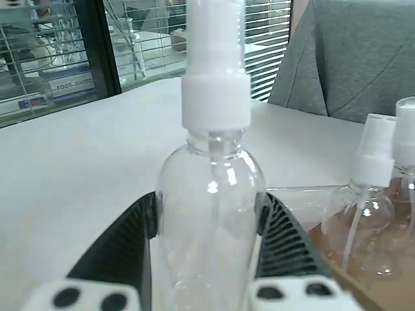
Prompt: If I'm looking through this camera, how far away is the surface at (99, 36)?
Response: I'd estimate 72.3 cm.

Prompt: What distance separates the surface at (317, 70) from the camera?
Response: About 48.7 cm from the camera.

Prompt: In this photo, does the surface at (41, 153) lie less than 20 cm from the point the shot was taken from?
Response: No.

Prompt: Camera-to-surface at (91, 113) range?
Response: Around 59.6 cm.

Prompt: What's nearer the camera in this picture, the surface at (205, 31) or the surface at (96, 68)?
Response: The nearer one is the surface at (205, 31).

Prompt: depth of the surface at (16, 203)
Response: It's roughly 35.3 cm from the lens.

